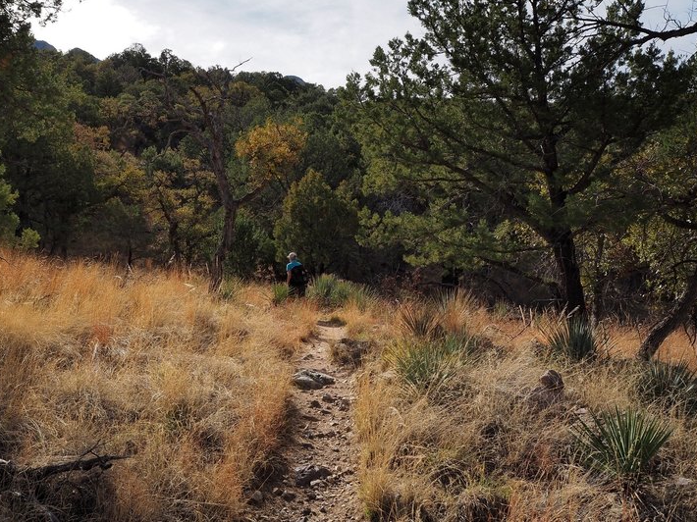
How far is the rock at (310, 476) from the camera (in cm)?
391.4
